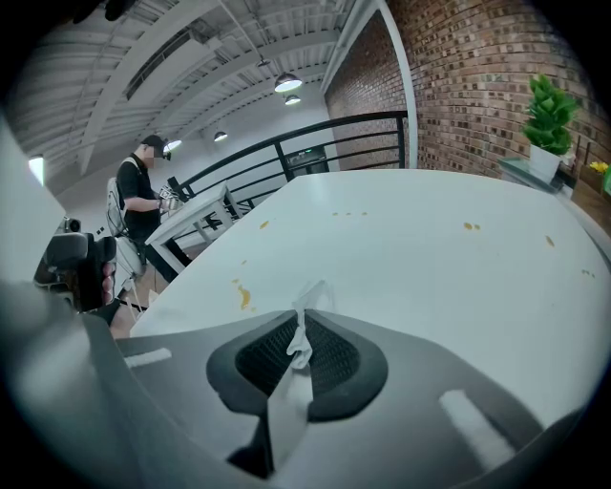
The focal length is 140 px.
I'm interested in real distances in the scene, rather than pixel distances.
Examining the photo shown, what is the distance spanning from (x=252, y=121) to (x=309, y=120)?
7.361 ft

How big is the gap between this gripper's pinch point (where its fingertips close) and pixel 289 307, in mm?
24

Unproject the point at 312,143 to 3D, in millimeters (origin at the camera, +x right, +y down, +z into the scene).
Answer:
(396, -3826, 5187)

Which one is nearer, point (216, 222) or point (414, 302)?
point (414, 302)

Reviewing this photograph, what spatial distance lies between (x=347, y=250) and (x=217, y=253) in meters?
0.23

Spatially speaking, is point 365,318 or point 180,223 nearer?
point 365,318

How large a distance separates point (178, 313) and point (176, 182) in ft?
12.57

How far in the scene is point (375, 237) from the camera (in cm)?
16.0

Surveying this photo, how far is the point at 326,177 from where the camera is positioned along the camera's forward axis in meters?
0.39

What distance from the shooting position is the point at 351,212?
0.702 ft

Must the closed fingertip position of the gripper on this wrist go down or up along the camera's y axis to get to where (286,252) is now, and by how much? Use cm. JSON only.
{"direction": "up", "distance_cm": 3.4}

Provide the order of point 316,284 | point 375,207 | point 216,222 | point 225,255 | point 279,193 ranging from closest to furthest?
1. point 316,284
2. point 375,207
3. point 225,255
4. point 279,193
5. point 216,222

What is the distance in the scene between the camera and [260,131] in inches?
187.90

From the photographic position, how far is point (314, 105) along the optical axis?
437.0 centimetres

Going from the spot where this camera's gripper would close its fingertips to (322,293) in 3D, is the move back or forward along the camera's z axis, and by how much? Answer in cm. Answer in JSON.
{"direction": "forward", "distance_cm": 2.1}

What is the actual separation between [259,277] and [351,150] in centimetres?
458.9

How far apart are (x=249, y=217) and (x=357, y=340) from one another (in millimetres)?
317

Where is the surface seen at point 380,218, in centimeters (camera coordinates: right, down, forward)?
(10.8, -2.8, 18.4)

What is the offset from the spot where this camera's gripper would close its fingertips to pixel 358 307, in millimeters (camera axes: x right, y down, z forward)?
(53, 4, 1)

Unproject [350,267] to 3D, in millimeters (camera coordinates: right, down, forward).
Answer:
(49, 30, 140)

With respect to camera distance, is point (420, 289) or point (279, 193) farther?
point (279, 193)

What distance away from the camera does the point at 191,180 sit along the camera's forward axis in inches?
60.86

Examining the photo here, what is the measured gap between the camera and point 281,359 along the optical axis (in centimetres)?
8.0

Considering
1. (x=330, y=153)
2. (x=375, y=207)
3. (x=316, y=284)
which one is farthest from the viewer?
(x=330, y=153)

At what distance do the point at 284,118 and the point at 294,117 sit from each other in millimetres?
371

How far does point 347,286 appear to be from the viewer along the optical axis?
126mm

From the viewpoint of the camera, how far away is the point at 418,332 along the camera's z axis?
2.95 inches
